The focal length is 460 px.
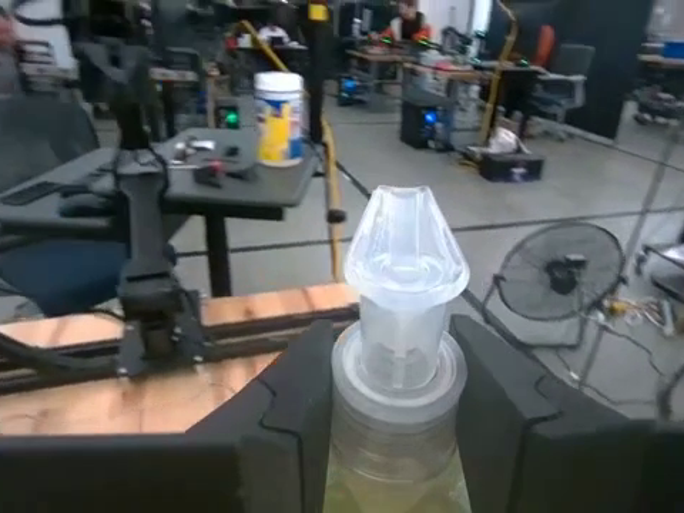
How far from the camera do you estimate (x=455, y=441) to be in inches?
3.54

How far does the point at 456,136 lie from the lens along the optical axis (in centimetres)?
523.5

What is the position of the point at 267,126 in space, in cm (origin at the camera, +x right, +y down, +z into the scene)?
(-18.0, -31.4, 111.1)

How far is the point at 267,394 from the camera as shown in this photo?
67 mm

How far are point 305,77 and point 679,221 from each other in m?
3.459

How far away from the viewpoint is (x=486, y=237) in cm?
324.8

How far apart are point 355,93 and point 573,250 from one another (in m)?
5.663

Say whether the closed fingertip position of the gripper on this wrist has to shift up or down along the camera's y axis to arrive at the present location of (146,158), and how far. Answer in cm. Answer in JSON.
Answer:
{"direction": "up", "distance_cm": 18.9}

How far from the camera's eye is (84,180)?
116.2 centimetres

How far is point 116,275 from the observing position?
152.0cm

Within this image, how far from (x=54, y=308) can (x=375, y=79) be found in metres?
6.212

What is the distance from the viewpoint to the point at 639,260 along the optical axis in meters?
2.868

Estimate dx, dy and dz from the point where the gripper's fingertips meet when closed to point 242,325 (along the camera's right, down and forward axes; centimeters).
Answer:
(-18.0, 9.9, 68.0)

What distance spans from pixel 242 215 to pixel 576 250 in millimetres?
1606

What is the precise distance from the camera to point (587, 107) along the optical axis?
5.484 meters

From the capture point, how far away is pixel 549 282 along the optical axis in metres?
2.084

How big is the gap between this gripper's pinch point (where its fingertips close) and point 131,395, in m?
0.652

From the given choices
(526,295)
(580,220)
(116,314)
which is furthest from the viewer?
(580,220)

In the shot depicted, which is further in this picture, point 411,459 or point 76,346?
point 76,346

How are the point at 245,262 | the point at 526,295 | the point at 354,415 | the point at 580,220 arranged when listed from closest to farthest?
the point at 354,415
the point at 526,295
the point at 245,262
the point at 580,220

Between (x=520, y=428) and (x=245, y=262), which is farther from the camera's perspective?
(x=245, y=262)

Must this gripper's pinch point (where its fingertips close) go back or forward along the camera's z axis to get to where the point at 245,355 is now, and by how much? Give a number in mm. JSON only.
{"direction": "forward", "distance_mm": 631}

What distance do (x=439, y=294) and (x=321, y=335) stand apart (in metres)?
0.029

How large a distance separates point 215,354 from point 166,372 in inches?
3.05

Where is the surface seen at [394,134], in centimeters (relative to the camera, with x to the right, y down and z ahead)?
(65.9, -154.4, 585.0)

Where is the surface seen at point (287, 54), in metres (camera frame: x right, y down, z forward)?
(-0.148, -0.544, 1.243)

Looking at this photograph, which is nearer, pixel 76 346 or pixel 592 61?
pixel 76 346
